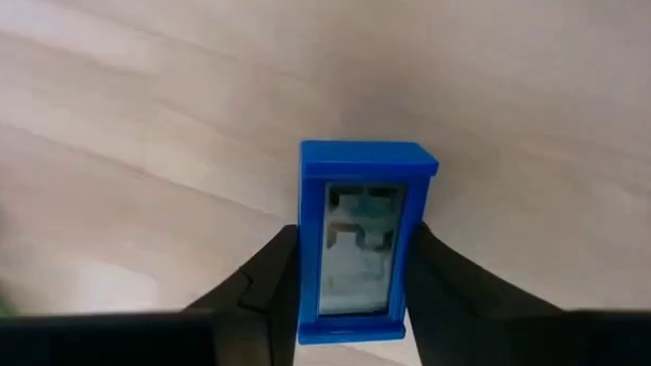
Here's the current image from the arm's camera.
farther from viewpoint the spot at (478, 324) vs the spot at (499, 117): The spot at (499, 117)
the spot at (61, 186) vs the spot at (301, 237) nearer: The spot at (301, 237)
the spot at (456, 54) depth value: 88 millimeters
